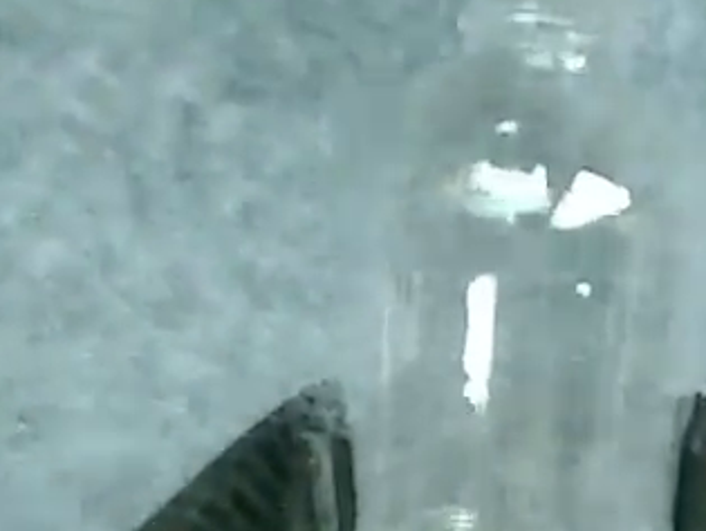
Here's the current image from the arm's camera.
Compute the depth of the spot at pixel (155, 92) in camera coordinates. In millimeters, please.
131mm
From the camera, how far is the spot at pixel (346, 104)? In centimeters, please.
12.7cm
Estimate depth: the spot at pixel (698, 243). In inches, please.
5.0in
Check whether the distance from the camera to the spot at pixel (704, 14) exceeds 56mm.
yes
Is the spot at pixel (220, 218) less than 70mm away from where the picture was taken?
no
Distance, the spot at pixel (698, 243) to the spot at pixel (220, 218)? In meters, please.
0.063m
